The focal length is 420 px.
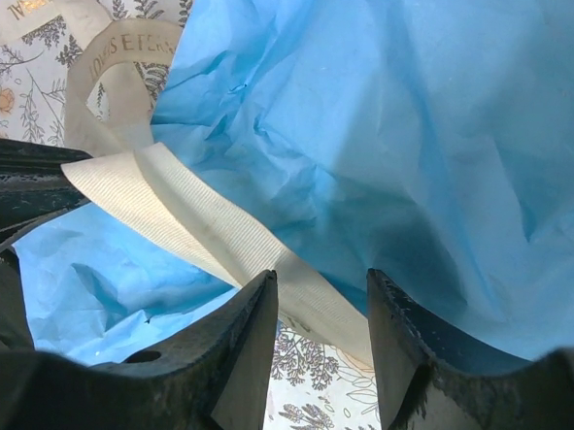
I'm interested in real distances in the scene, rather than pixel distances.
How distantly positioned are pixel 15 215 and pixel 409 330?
0.473 feet

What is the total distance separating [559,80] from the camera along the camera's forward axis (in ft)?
0.337

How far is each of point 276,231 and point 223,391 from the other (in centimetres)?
8.7

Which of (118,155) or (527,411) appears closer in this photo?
(527,411)

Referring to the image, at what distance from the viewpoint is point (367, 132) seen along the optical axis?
0.399 feet

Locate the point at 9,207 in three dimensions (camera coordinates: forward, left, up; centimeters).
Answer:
(15.3, 9.5, 0.3)

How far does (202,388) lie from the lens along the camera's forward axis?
6.2 centimetres

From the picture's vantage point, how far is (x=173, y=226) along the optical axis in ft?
0.484

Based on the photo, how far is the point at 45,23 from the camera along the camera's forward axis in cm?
31.1

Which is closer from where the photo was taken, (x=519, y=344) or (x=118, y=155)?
(x=519, y=344)

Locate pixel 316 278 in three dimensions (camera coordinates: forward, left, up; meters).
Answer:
(0.146, -0.010, -0.022)

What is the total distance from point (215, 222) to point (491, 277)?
0.306 feet

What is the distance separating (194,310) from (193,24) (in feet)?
0.387

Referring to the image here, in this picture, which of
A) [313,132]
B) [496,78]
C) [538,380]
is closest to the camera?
[538,380]

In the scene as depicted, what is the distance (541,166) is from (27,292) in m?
0.251

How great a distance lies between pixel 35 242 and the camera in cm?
23.6

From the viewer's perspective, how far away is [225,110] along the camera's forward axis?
0.179 meters

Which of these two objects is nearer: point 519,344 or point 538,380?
point 538,380

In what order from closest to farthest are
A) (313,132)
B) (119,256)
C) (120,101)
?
1. (313,132)
2. (119,256)
3. (120,101)

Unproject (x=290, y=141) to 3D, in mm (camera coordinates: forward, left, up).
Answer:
(142, -2, 25)

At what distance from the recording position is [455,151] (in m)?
0.117

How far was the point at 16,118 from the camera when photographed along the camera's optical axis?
1.084ft

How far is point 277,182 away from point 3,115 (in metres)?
0.288
